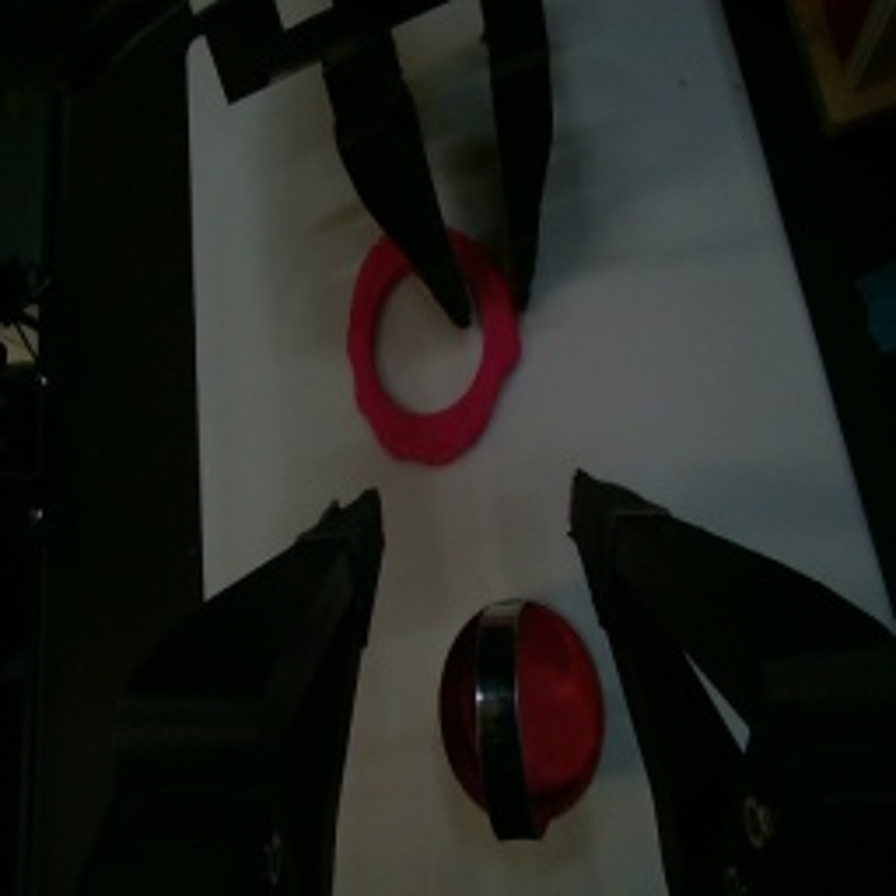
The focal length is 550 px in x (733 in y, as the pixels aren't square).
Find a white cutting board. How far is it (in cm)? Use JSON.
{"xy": [670, 355], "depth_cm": 20.5}
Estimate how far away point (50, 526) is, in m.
0.27
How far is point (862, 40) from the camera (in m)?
0.19
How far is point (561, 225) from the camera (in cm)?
22.5
